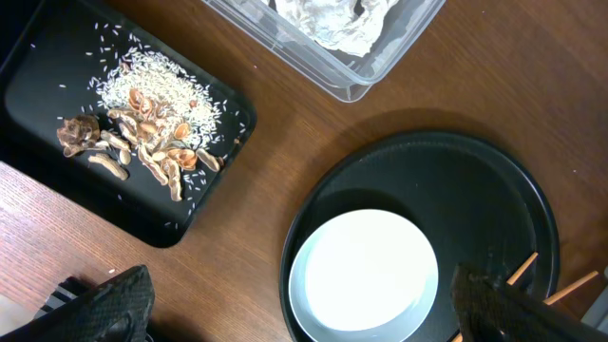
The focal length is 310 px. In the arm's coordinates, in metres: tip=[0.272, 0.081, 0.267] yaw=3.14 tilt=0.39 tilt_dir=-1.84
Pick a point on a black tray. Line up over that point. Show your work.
Black tray: at (45, 65)
Spot straight below the gripper: (280, 180)
Gap right in the image: about -0.252 m
Gap up in the image: about 0.127 m
Image right, in the arm's axes = (cos(yaw), sin(yaw)) = (cos(3.14), sin(3.14)) = (-1.000, 0.002)
Image up, in the arm's axes = (-sin(yaw), cos(yaw)) = (-0.002, -1.000)
Move = gap right * image right + gap up * image up = -0.252 * (-1.000, 0.002) + 0.127 * (-0.002, -1.000) = (0.252, -0.128) m
Target = tip + move = (0.272, 0.081) + (0.252, -0.128) = (0.524, -0.047) m
Distance to move = sqrt(0.252^2 + (-0.128)^2) = 0.283 m
Already lined up (within 0.02 m)? 0.283 >= 0.02, so no
